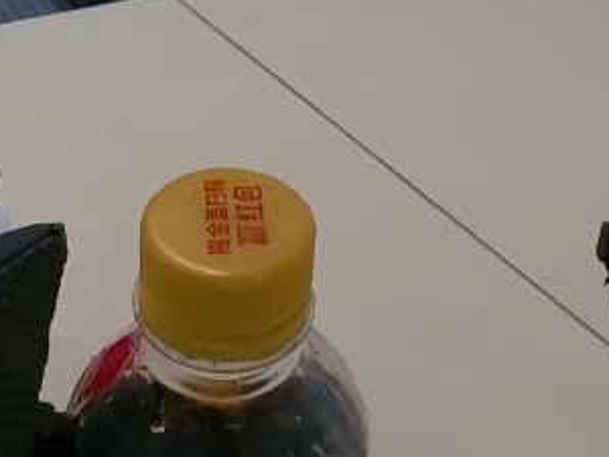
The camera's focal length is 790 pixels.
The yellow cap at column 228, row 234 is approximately 2.6 centimeters in width.
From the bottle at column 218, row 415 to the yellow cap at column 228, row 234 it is 3.6 centimeters.
